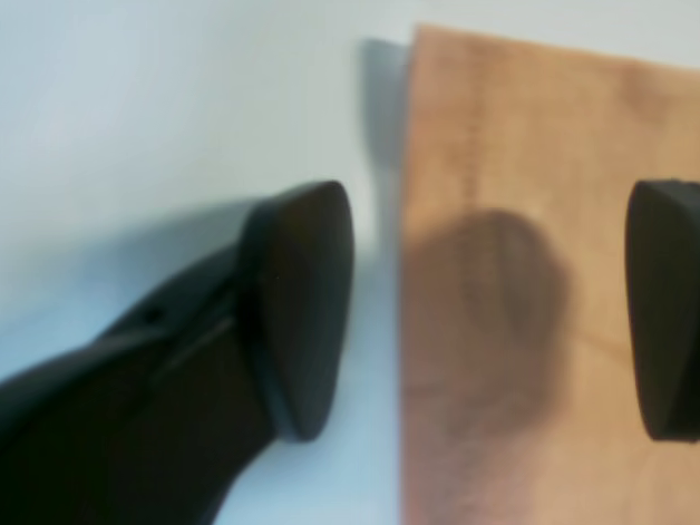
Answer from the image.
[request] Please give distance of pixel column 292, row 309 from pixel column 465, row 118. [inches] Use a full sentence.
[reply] Between pixel column 292, row 309 and pixel column 465, row 118, the distance is 2.5 inches.
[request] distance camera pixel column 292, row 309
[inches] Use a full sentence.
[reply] Seen from the camera, pixel column 292, row 309 lies at a depth of 3.6 inches.
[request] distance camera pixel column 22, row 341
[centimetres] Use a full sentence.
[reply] The range from the camera to pixel column 22, row 341 is 12.0 centimetres.
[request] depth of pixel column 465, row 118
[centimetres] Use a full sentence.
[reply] From the lens, pixel column 465, row 118 is about 13.2 centimetres away.
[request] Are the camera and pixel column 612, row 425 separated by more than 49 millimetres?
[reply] Yes.
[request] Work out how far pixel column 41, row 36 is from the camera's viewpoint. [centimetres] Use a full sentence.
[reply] Measured from the camera, pixel column 41, row 36 is 12.8 centimetres away.
